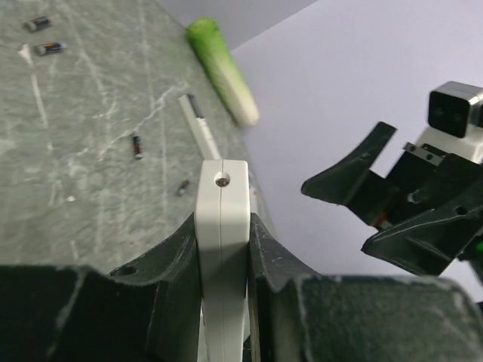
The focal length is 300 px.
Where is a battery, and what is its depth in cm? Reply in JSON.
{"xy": [47, 48], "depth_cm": 32.7}
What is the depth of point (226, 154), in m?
0.700
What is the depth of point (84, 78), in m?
0.370
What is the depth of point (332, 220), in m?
0.798
